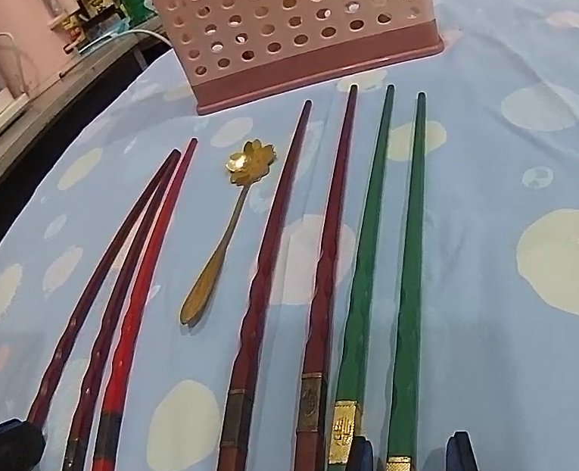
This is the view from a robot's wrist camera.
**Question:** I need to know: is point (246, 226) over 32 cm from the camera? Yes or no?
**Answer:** No

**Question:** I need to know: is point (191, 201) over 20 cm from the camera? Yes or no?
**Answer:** Yes

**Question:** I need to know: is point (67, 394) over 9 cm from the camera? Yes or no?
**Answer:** Yes

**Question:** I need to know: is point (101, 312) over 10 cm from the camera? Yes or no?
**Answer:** Yes

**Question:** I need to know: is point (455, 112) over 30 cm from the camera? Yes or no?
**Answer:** No

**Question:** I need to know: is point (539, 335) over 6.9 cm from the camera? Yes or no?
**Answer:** Yes

